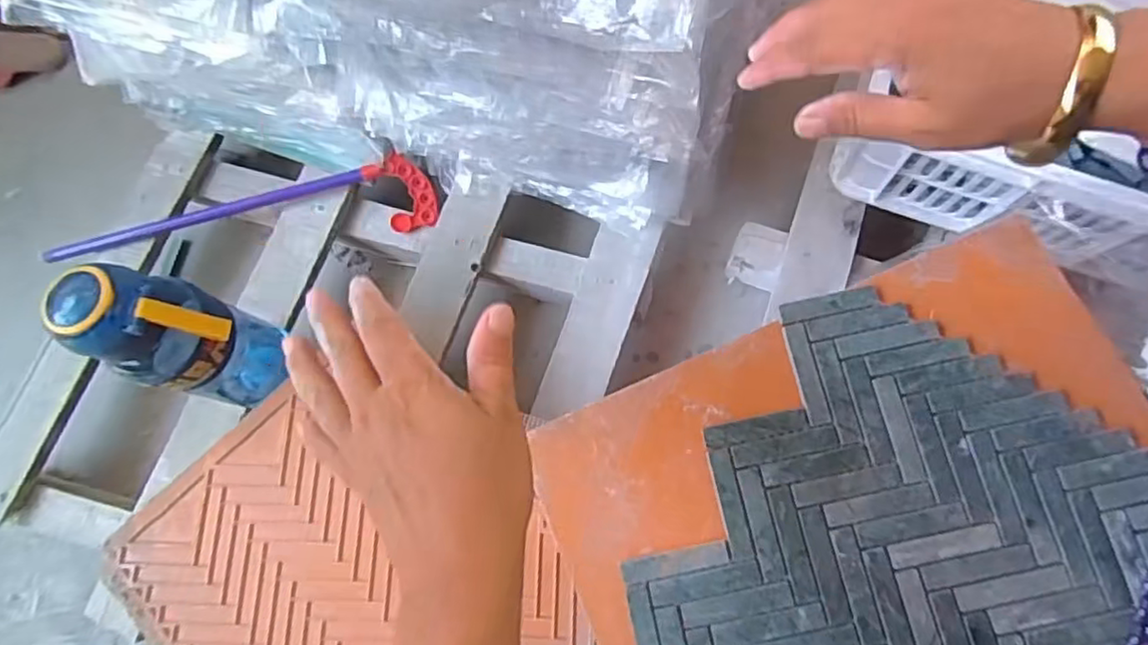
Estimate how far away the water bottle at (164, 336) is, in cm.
54.1
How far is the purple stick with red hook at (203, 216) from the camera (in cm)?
68.6
